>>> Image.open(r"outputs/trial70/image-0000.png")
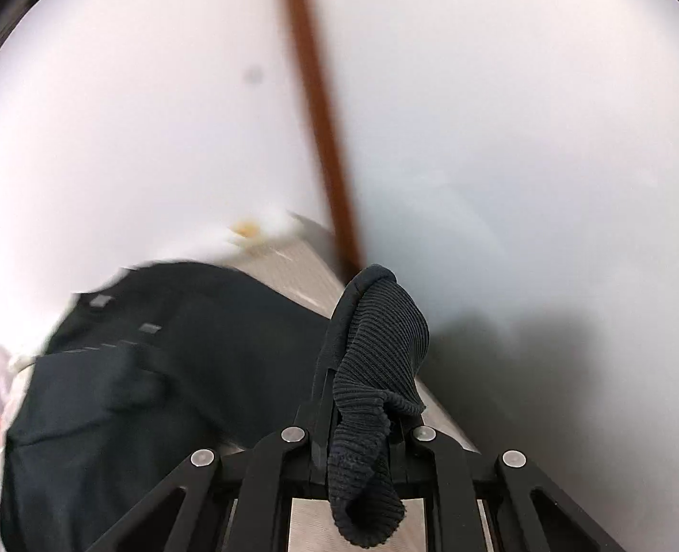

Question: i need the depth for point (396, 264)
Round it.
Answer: 52 centimetres

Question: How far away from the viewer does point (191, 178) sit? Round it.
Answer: 52 centimetres

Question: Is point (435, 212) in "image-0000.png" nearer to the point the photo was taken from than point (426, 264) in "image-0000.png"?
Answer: yes

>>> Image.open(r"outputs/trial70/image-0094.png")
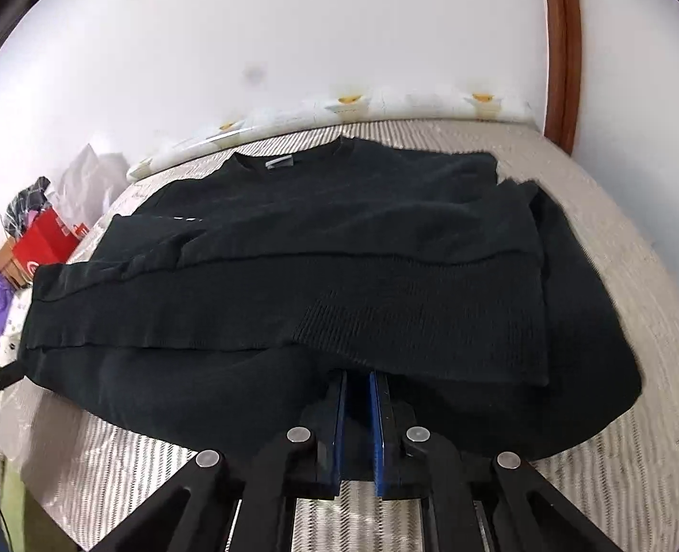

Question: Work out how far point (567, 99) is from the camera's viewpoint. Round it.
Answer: 35 centimetres

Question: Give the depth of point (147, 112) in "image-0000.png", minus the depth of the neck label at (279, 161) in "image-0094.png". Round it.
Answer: 8 centimetres

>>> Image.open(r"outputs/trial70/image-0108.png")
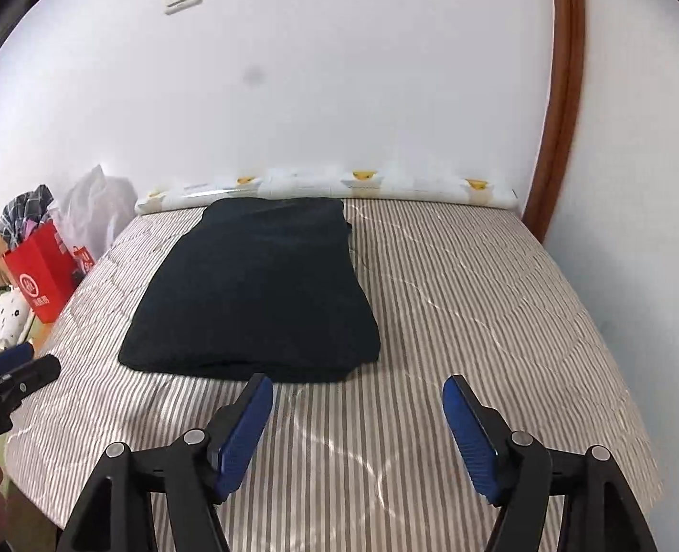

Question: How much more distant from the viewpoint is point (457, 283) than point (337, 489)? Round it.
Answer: 19 centimetres

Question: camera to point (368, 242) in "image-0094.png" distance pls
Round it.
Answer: 13 centimetres

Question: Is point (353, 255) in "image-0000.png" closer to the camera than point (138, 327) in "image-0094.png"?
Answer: no

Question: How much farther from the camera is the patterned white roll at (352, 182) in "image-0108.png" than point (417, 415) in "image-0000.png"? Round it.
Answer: 47 centimetres

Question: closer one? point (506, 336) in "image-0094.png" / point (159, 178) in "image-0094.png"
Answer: point (506, 336) in "image-0094.png"

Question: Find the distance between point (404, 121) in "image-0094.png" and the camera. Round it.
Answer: 44 centimetres

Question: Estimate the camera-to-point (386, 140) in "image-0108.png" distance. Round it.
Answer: 54 centimetres

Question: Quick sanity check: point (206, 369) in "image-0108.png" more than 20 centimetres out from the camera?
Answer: yes

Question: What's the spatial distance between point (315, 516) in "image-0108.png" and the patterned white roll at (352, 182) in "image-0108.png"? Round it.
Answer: 54 centimetres

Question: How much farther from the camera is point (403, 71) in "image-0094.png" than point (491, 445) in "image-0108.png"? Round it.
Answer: 35 centimetres

